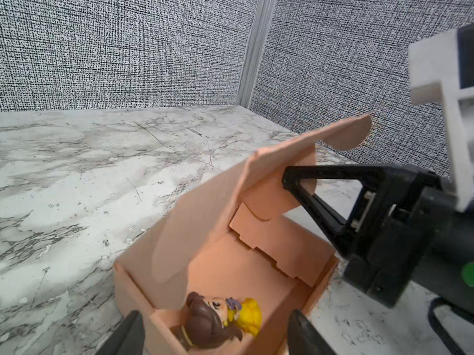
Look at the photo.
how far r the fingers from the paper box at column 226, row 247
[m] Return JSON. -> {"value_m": 0.146}
